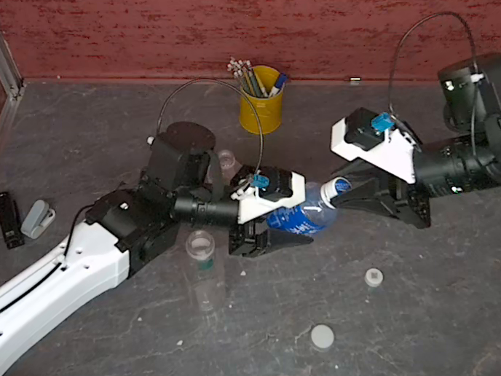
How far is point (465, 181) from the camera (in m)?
0.518
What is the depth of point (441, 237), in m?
0.988
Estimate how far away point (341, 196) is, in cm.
58.9
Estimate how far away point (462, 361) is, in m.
0.849
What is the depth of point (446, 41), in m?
1.175
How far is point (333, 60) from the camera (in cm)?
122.3
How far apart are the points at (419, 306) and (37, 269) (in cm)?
66.6
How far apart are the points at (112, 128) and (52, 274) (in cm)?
68.2
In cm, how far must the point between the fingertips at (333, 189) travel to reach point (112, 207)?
25.3
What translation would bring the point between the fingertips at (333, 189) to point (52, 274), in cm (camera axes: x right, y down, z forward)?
-28.4, 6.5, -12.6
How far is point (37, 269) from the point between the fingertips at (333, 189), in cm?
33.0
